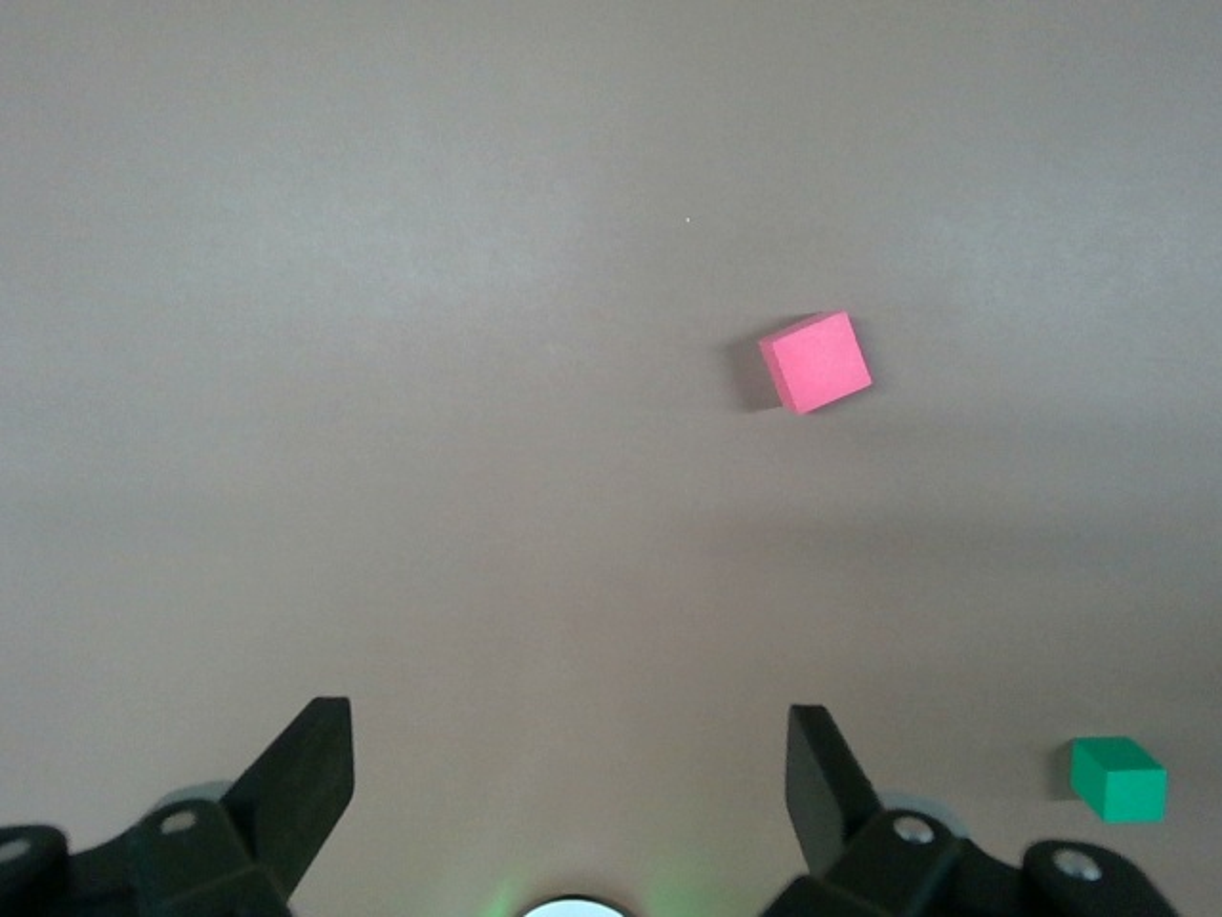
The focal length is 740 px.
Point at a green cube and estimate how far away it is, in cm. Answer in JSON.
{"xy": [1117, 780], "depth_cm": 62.0}
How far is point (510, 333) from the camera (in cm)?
61.1
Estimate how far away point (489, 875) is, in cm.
70.8
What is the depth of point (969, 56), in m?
0.560
